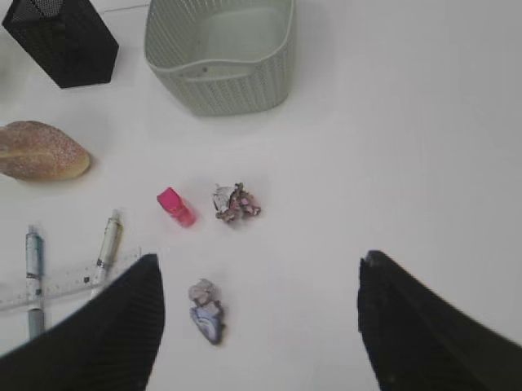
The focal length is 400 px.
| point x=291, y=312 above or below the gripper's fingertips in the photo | below |
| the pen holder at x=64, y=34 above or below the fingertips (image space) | above |
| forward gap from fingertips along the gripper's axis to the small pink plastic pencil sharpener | 24.0 cm |
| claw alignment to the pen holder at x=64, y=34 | left 21.2 cm and up 3.5 cm |
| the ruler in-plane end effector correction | left 17.4 cm and down 17.4 cm |
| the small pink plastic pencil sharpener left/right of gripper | left |
